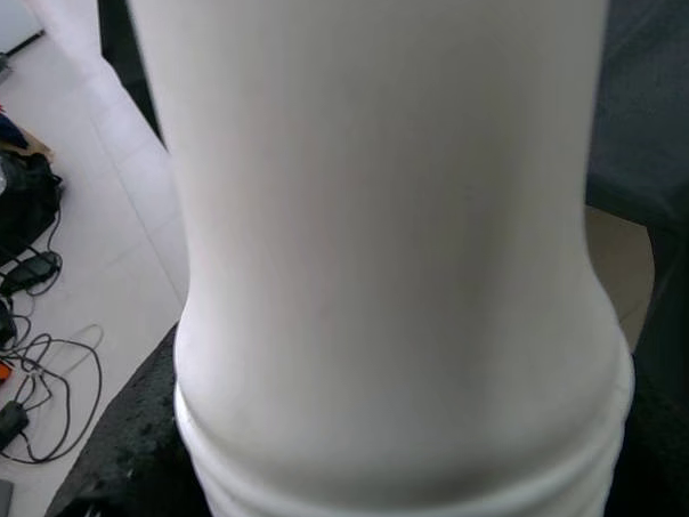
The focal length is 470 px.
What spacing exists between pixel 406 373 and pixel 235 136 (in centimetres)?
3.8

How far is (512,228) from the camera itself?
0.209 feet

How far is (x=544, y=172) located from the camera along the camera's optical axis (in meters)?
0.065

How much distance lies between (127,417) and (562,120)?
0.238 ft

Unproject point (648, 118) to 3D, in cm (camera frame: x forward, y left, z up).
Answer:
(16.4, -10.7, 4.9)

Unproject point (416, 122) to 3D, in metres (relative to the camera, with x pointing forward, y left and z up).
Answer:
(0.058, -0.009, 0.017)

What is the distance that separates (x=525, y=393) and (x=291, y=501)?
3.4 cm

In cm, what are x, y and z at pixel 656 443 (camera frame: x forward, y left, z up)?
(6.3, -4.2, -2.5)

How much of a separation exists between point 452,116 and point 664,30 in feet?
0.623

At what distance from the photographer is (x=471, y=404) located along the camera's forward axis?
6.1cm

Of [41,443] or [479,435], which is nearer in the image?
[479,435]

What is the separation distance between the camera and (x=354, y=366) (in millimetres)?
61

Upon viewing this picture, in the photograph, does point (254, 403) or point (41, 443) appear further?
point (41, 443)

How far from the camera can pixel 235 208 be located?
0.063m

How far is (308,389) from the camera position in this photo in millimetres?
62

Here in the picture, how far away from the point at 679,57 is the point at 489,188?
0.562 ft

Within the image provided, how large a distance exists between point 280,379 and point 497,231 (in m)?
0.036

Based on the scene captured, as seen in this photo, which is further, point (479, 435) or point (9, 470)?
point (9, 470)

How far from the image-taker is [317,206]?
60 millimetres

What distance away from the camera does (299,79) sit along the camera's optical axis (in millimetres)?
57

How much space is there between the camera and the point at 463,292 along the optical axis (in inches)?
2.46
